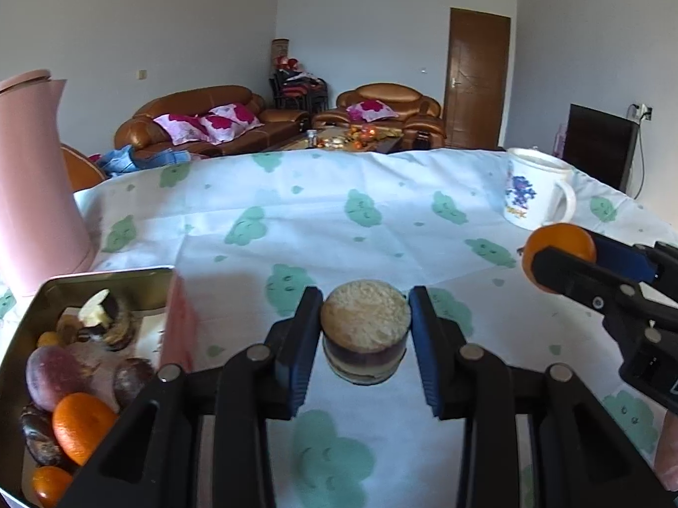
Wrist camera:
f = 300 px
Width-wise, the small round layered cake at [364, 314] comes in at 3 cm.
Between the small round layered cake at [364, 314] and the mug, the object deeper in the scene is the mug.
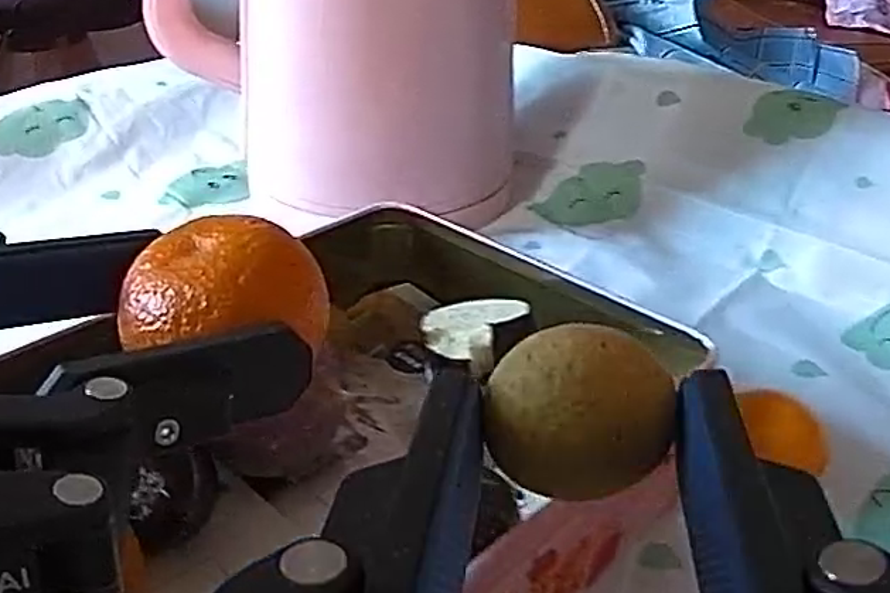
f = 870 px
Between the pink kettle and the small orange at [220, 273], the object deeper in the scene is the pink kettle.
